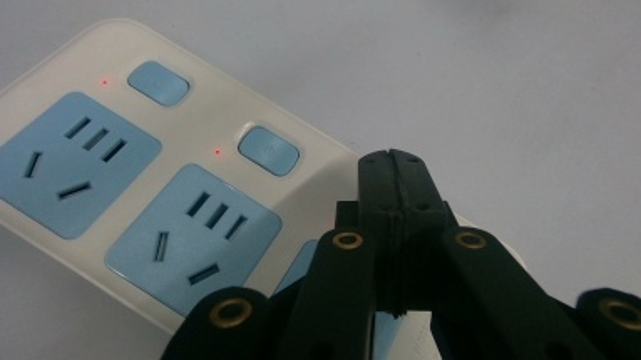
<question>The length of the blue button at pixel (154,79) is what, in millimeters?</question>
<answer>18 millimetres</answer>
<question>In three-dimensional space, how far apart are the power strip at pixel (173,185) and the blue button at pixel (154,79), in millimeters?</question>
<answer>37 millimetres</answer>
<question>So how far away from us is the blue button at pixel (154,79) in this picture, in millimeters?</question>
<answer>115 millimetres</answer>
